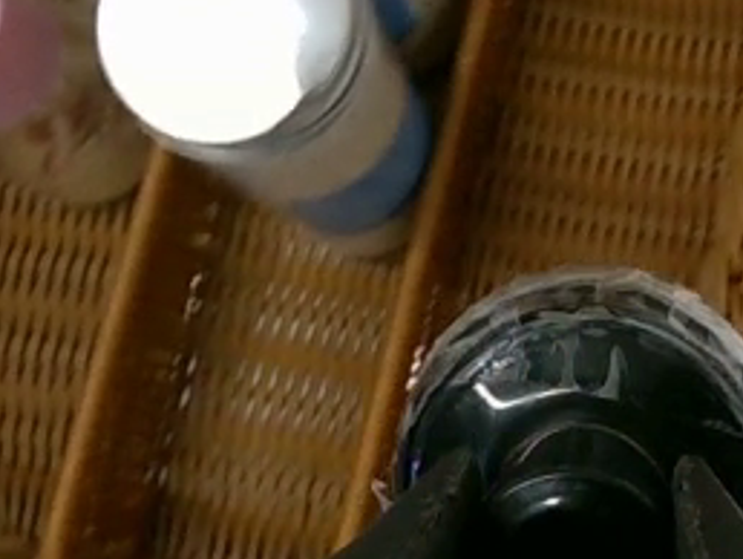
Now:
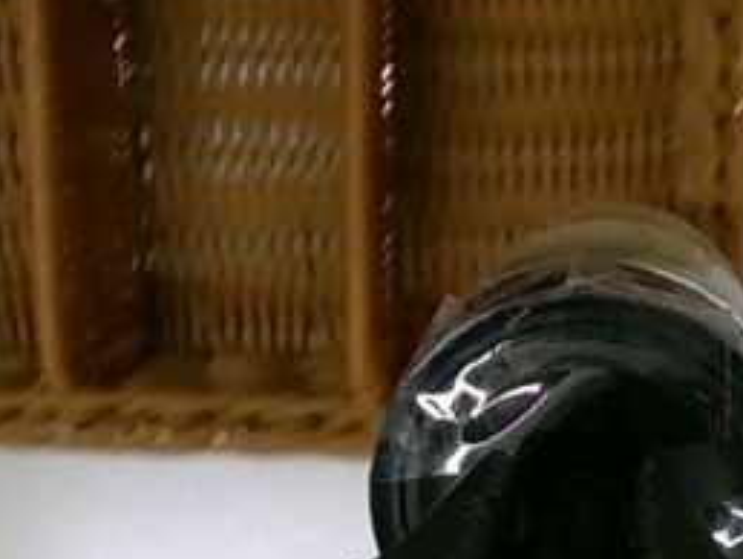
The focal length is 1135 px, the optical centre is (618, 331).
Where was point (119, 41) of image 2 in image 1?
[195, 280]
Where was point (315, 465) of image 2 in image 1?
out of view
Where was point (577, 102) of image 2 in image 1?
hidden
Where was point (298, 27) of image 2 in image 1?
[351, 299]
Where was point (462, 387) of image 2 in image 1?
moved
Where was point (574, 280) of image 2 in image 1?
moved
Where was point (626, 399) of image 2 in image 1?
moved
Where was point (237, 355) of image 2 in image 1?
out of view
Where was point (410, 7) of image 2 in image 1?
[452, 301]
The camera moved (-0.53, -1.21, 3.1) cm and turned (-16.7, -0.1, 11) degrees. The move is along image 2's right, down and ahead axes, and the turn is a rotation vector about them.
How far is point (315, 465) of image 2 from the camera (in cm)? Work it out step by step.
Same point in image 1: out of view, so can't triangulate
Depth by eye ≈ 37.9 cm
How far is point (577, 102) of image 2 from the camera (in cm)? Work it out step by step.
Same point in image 1: hidden, so can't triangulate
Depth by eye ≈ 35.1 cm
